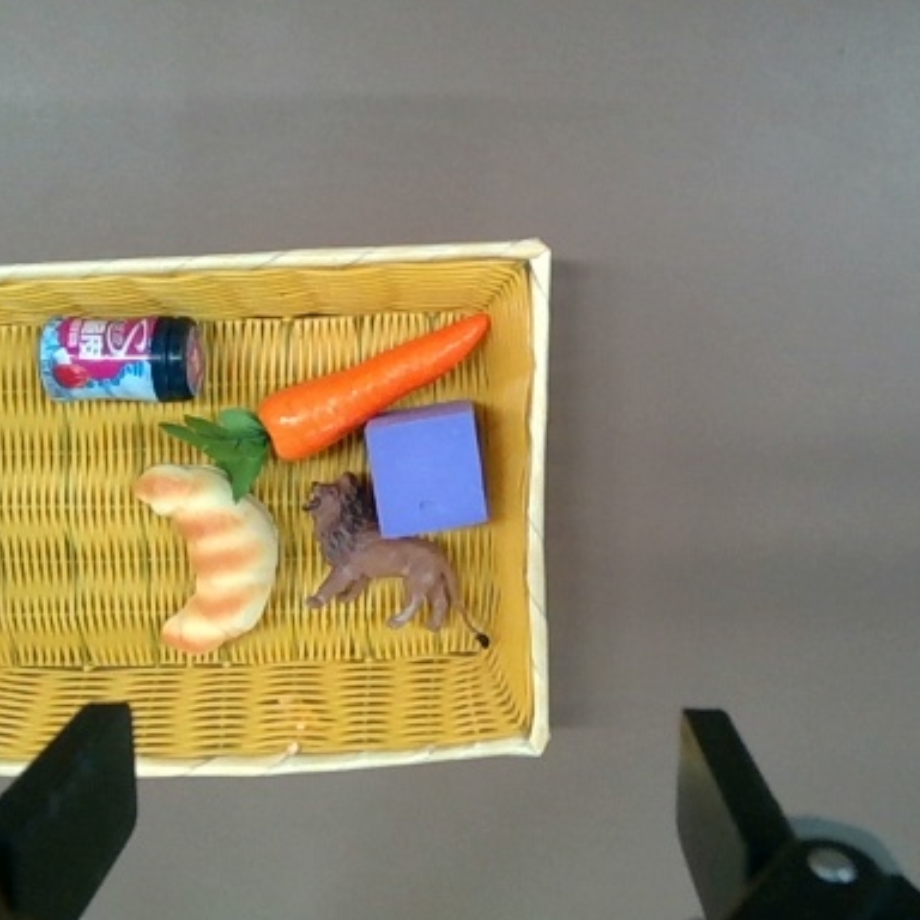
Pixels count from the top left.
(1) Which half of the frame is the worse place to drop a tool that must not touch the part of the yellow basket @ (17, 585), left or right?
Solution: left
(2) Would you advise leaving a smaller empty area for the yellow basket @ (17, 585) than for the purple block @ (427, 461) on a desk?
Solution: no
